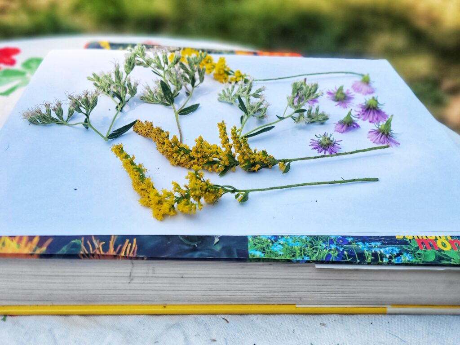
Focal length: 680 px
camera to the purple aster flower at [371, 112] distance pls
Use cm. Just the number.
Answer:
48.9
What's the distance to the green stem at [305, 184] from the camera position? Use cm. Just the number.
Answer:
42.0
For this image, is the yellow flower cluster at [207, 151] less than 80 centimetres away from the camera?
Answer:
yep
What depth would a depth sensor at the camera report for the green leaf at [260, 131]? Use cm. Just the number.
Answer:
45.3
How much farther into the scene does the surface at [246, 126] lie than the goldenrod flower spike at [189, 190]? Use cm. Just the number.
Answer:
8.1
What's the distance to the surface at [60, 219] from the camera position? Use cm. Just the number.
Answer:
38.7
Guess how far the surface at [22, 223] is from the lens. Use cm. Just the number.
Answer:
38.3
